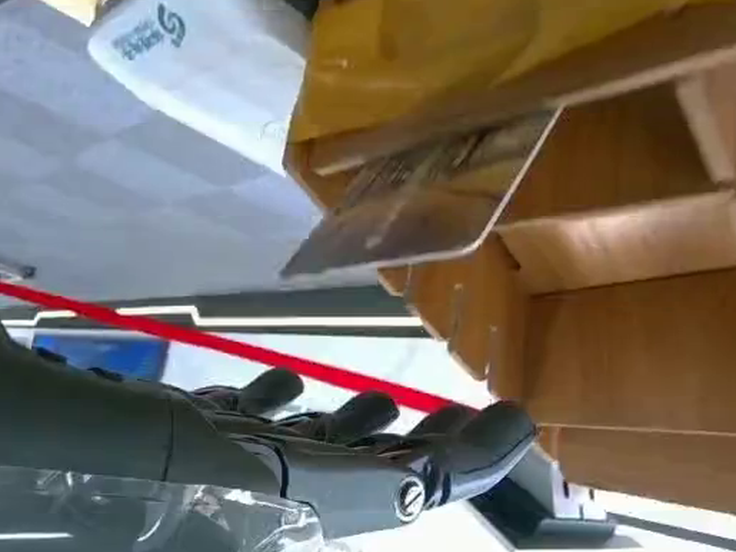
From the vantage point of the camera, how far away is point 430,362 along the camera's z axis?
3503 mm

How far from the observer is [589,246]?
0.693 ft

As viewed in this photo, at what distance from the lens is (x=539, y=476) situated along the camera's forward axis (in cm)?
120.9

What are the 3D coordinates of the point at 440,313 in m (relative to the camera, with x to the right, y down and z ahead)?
(0.024, 0.013, 0.209)

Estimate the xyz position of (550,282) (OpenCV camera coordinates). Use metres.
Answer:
(0.070, 0.002, 0.236)

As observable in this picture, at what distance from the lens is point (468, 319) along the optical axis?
0.219m

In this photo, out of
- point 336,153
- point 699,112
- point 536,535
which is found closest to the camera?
point 699,112

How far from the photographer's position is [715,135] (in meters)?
0.107

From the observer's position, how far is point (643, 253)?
203 millimetres

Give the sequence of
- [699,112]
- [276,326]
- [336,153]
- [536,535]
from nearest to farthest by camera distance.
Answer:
[699,112] → [336,153] → [536,535] → [276,326]

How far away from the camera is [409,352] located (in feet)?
11.773

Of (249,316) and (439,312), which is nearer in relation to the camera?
(439,312)

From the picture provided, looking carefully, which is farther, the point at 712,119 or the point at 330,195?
the point at 330,195

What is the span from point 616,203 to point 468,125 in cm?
3.6

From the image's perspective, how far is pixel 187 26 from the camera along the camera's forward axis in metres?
0.185

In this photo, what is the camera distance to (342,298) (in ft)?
12.622

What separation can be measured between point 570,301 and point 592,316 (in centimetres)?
1.2

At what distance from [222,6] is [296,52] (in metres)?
0.025

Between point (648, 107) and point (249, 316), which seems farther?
point (249, 316)

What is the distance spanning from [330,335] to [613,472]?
3719 millimetres

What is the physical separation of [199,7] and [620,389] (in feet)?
0.593

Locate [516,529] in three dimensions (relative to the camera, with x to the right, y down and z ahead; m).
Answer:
(0.263, 0.450, 1.100)

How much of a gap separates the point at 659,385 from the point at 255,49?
16.6 centimetres
